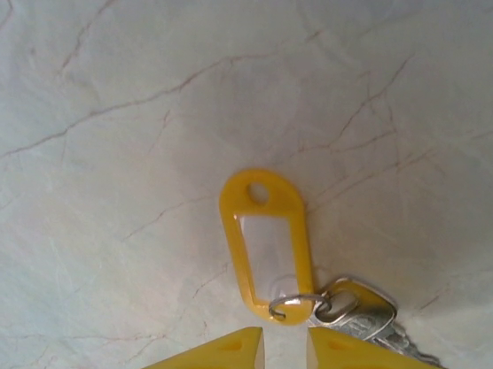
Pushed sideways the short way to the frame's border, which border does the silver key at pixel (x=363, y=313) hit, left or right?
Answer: Right
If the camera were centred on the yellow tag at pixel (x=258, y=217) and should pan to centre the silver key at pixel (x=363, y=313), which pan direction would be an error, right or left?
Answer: Left
